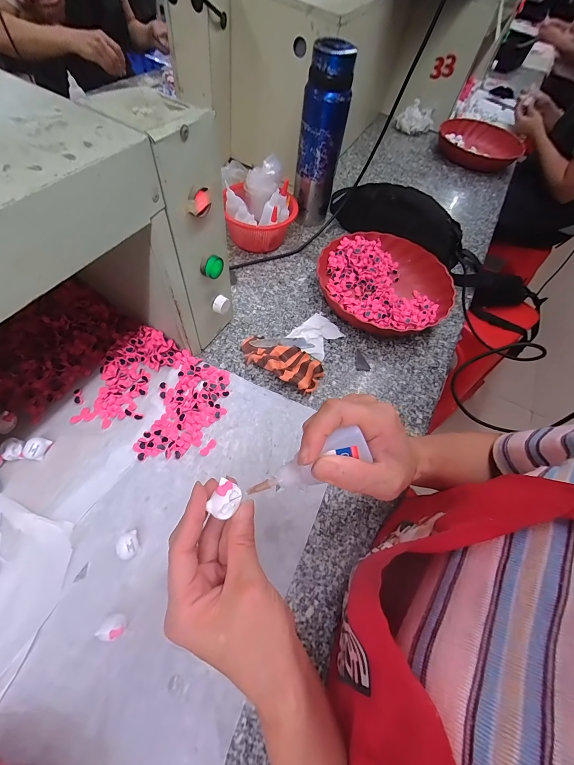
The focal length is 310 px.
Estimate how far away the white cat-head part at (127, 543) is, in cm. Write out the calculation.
Endpoints: (127, 531), (127, 560)
Actual size ≈ 3.1 cm
Apparent size = 560 - 531 = 29 px
Distance = focal length · actual size / apparent size = 310 · 3.1 / 29 = 33.1 cm
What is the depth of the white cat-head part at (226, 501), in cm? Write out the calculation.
Endpoints: (234, 480), (213, 517)
Actual size ≈ 3.0 cm
Apparent size = √((234 - 213)² + (517 - 480)²) = 43 px
Distance = focal length · actual size / apparent size = 310 · 3.0 / 43 = 21.6 cm
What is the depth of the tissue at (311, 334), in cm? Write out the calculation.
Endpoints: (328, 319), (302, 349)
Actual size ≈ 6.8 cm
Apparent size = √((328 - 302)² + (349 - 319)²) = 40 px
Distance = focal length · actual size / apparent size = 310 · 6.8 / 40 = 52.7 cm
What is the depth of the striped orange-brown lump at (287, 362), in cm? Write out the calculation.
Endpoints: (244, 340), (319, 380)
Actual size ≈ 13.4 cm
Apparent size = √((319 - 244)² + (380 - 340)²) = 85 px
Distance = focal length · actual size / apparent size = 310 · 13.4 / 85 = 48.9 cm
